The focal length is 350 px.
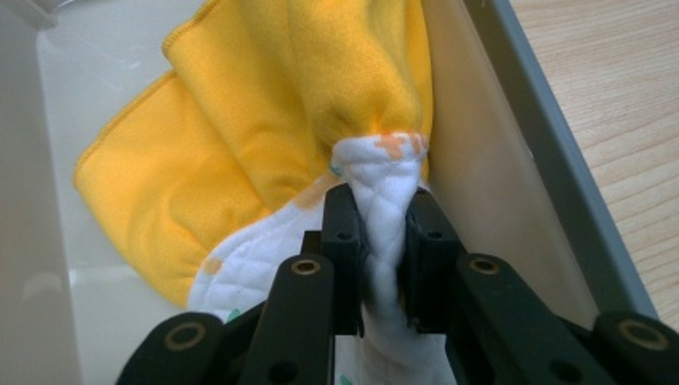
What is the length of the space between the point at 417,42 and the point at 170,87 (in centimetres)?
9.5

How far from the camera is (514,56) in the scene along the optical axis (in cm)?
9.3

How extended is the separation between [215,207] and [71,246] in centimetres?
9.2

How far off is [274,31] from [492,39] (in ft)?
0.200

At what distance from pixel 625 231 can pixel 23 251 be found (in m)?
0.276

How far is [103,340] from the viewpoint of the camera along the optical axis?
0.156m

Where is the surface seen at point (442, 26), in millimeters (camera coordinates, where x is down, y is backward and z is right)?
(-56, -117, 35)

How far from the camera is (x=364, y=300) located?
0.087 meters

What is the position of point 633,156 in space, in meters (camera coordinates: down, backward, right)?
(-0.019, -0.180, 0.153)

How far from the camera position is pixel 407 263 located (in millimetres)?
85

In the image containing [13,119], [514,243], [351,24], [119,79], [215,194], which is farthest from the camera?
[119,79]

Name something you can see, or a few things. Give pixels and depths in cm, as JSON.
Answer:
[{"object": "yellow cloth", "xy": [265, 121], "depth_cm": 12.6}, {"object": "bin wall", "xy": [553, 161], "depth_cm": 8.9}, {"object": "white quilted cloth", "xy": [385, 182], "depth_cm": 9.0}]

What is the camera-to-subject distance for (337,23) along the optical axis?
0.083 meters

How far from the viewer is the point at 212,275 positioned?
0.113 metres

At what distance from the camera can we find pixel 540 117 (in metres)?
0.090

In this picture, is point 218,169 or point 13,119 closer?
point 218,169

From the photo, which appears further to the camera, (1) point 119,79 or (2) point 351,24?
(1) point 119,79

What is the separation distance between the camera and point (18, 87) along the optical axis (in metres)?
0.166
